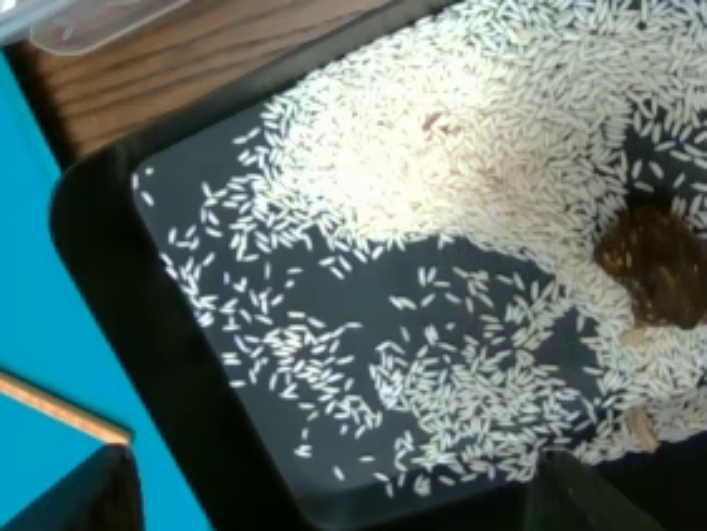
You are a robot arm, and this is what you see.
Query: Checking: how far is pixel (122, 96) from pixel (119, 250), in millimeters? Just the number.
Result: 56
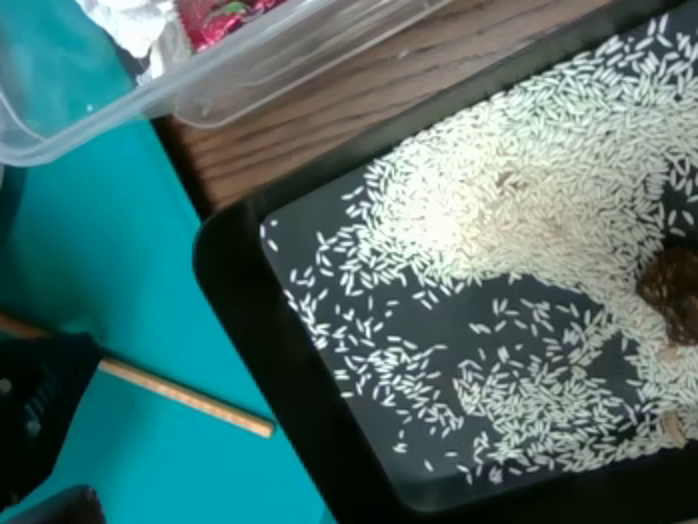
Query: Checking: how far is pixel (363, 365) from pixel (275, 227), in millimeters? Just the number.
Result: 75
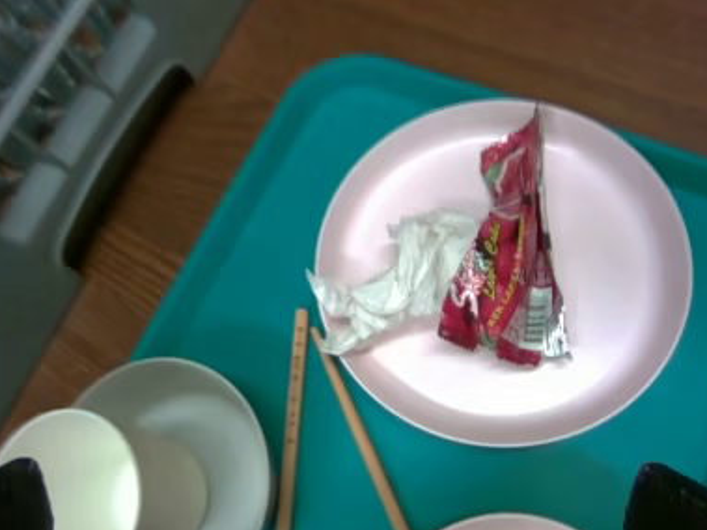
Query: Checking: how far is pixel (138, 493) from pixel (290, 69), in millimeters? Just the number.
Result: 289
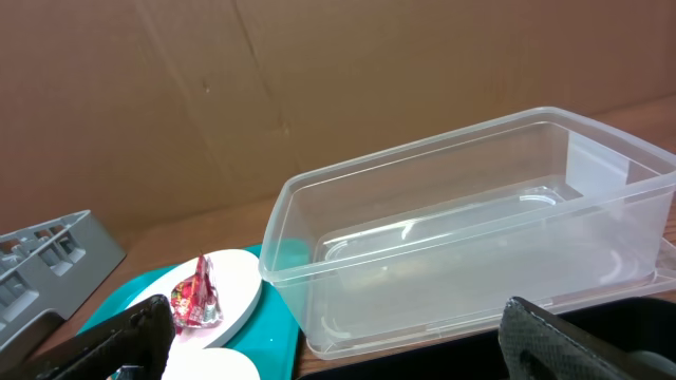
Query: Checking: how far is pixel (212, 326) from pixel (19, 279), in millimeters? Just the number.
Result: 303
